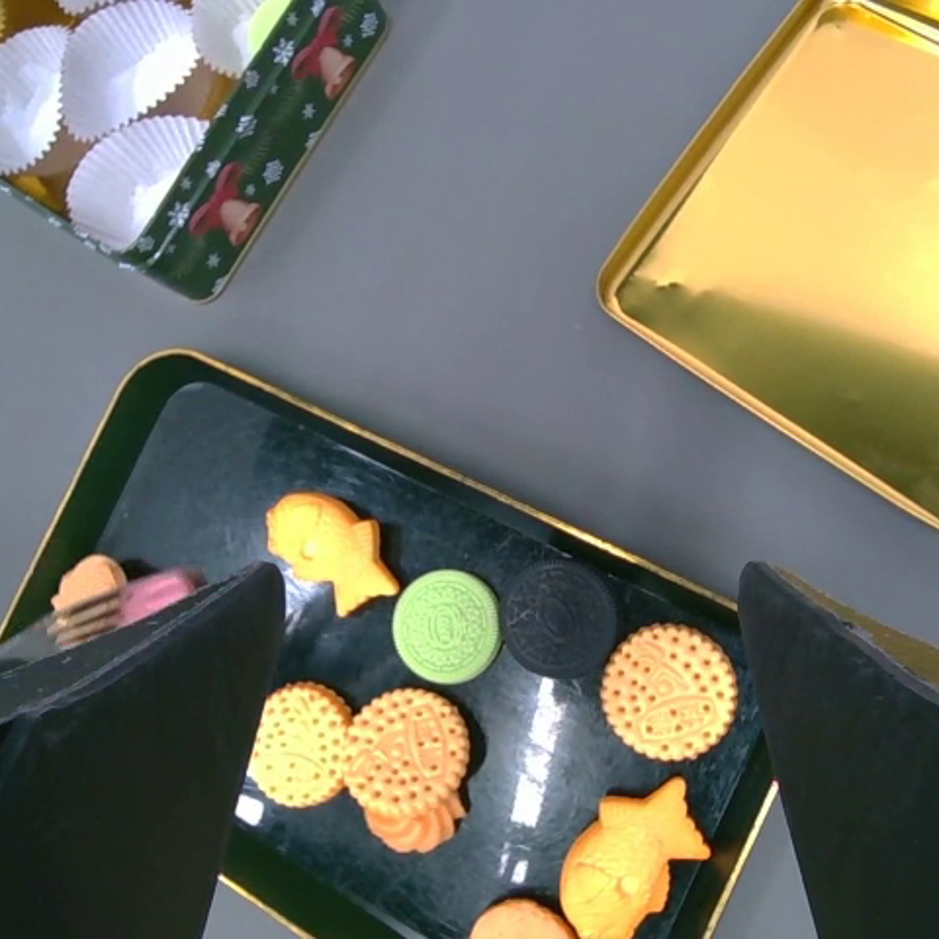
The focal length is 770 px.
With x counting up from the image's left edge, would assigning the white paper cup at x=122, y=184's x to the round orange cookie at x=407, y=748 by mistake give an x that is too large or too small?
Too small.
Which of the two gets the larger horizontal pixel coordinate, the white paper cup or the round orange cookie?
The round orange cookie.
